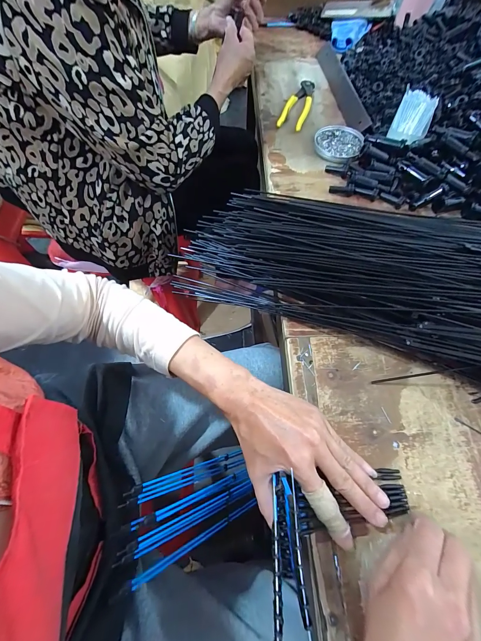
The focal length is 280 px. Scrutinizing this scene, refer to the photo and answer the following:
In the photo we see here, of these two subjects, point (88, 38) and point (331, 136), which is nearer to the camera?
point (88, 38)

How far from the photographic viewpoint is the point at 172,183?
1.731 feet

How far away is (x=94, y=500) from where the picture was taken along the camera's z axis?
0.361 m

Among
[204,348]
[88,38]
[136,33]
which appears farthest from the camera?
[136,33]

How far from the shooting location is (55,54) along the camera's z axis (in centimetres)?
35.9

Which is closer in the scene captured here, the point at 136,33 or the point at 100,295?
the point at 100,295

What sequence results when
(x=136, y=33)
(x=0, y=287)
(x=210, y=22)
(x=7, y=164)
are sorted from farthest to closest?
1. (x=210, y=22)
2. (x=7, y=164)
3. (x=136, y=33)
4. (x=0, y=287)

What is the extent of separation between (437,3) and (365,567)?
109.1 cm

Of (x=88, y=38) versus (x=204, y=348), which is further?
(x=88, y=38)

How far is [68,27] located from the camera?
0.344 metres

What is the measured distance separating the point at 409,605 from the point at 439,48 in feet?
2.892

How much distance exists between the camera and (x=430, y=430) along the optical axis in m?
0.305

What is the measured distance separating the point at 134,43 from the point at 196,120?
0.428 ft

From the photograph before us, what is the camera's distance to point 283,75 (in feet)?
2.039

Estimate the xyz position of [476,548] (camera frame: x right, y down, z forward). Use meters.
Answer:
(0.221, 0.214, 0.260)

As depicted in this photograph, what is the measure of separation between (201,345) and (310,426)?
0.146 metres

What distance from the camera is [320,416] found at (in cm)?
28.5

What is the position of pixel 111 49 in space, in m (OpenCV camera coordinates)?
(-0.176, -0.370, 0.379)

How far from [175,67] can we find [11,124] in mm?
1514

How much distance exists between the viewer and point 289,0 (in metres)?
0.699

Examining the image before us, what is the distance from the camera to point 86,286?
0.331m

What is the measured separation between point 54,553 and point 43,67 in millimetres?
544

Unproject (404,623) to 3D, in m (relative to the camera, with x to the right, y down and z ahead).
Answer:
(0.113, 0.208, 0.191)
